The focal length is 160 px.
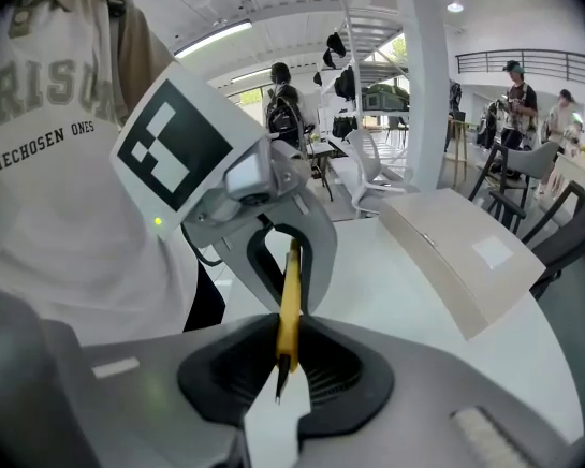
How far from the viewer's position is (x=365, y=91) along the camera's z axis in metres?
1.094

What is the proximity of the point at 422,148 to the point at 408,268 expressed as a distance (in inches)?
53.21

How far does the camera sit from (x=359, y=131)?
1044 millimetres

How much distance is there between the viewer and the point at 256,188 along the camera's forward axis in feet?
0.319

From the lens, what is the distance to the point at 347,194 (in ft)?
7.063

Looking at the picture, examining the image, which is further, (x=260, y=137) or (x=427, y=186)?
(x=427, y=186)

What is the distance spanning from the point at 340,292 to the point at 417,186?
151.1cm

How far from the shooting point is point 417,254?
0.255 meters

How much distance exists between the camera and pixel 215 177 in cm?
9.5

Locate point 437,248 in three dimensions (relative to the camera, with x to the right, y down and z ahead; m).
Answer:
(0.235, 0.023, 0.210)

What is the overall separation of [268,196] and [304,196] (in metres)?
0.029

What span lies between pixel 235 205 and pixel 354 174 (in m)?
2.492

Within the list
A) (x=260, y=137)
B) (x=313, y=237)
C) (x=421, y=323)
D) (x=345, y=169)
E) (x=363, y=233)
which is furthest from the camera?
(x=345, y=169)

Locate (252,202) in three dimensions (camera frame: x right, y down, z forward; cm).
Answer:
(-2.8, -2.2, 10.9)

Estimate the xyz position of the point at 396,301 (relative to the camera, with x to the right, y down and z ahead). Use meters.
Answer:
(0.167, 0.108, 0.222)

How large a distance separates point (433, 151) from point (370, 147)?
0.552 meters

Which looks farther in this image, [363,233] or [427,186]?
[427,186]

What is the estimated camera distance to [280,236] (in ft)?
1.321

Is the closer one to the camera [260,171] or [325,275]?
[260,171]

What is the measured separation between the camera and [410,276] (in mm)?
248

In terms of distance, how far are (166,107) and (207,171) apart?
0.164 ft

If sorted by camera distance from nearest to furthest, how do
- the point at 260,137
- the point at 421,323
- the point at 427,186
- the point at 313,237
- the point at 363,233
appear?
the point at 260,137 → the point at 313,237 → the point at 421,323 → the point at 363,233 → the point at 427,186

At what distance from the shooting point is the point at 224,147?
8.7 centimetres
